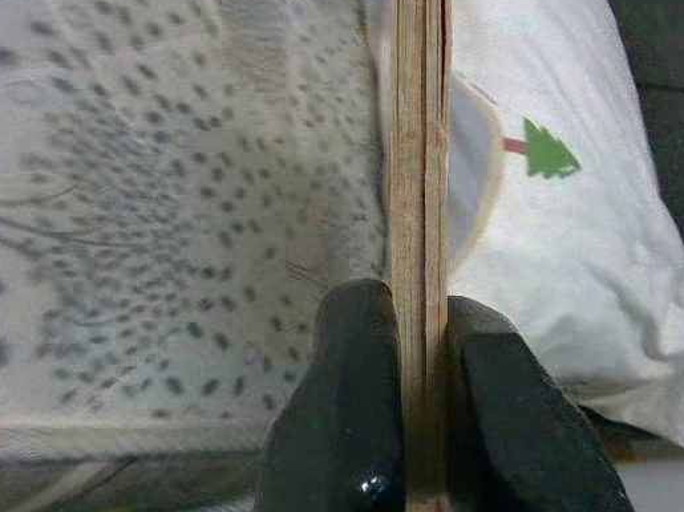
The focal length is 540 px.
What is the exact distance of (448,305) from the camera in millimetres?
93

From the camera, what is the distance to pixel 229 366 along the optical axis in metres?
0.23

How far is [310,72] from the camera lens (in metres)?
0.38

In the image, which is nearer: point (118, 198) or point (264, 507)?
point (264, 507)

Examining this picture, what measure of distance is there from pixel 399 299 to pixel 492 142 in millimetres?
310

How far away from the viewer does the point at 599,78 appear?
0.42 metres

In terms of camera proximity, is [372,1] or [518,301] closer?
[518,301]

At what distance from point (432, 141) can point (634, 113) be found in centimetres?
44.0

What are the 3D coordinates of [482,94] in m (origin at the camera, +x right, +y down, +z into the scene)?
(0.101, -0.115, 0.383)

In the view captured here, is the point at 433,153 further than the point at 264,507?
Yes

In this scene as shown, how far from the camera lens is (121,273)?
0.661 ft

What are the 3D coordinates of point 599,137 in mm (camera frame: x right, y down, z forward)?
(195, -90, 398)

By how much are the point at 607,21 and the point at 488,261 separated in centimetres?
28.5

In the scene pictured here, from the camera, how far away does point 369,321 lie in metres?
0.08

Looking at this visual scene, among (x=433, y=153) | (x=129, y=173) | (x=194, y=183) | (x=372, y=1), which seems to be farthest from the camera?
(x=372, y=1)

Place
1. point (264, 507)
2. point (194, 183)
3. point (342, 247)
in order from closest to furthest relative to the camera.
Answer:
point (264, 507) < point (194, 183) < point (342, 247)

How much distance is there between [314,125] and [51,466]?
253 millimetres

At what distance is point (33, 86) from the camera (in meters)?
0.19

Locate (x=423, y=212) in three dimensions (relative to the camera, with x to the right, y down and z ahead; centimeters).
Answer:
(1.5, -0.8, 9.5)

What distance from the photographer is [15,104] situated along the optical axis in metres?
0.19

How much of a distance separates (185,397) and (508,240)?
23.1cm

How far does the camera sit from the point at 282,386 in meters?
0.26

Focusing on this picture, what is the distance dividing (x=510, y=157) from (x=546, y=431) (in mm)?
334
